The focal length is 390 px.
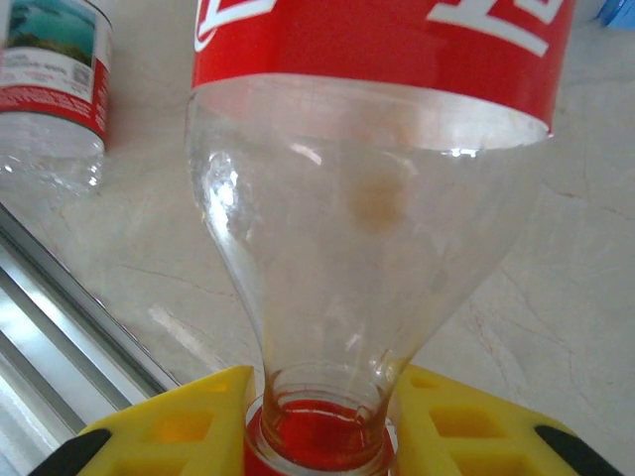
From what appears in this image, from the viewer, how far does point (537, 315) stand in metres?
0.216

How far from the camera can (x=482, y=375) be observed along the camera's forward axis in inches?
8.42

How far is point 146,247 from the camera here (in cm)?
26.2

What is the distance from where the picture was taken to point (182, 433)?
0.235 ft

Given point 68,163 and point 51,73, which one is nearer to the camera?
point 51,73

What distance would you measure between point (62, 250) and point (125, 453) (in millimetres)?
263

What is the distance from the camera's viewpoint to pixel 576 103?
237 mm

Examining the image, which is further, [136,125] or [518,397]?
[136,125]

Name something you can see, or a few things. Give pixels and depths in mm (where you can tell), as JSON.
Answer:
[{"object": "red-and-white-labelled bottle", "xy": [55, 89], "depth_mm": 233}, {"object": "metal rail", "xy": [70, 307], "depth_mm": 263}, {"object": "clear red-labelled bottle", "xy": [368, 198]}]

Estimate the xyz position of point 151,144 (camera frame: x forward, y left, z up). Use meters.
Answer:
(0.278, 0.116, 0.068)

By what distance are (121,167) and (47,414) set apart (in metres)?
0.171

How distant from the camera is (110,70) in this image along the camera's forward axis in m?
0.298

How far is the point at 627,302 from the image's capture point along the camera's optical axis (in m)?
0.210

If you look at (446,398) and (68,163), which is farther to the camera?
(68,163)

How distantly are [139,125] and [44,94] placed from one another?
6.3 cm

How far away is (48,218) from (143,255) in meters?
0.084

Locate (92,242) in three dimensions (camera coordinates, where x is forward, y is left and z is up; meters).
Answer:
(0.269, 0.153, -0.002)

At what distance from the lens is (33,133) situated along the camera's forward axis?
23.0cm
